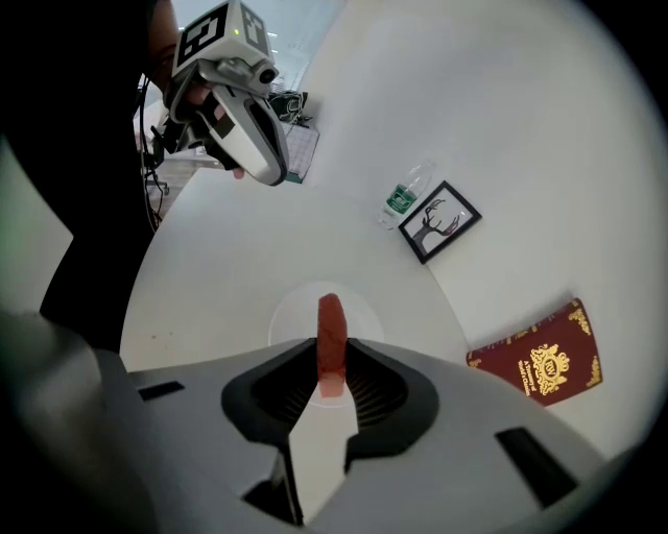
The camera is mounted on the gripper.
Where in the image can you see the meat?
[330, 343]
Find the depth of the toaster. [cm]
Can't see any toaster
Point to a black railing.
Not in view
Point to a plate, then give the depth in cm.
[288, 318], 17.7cm
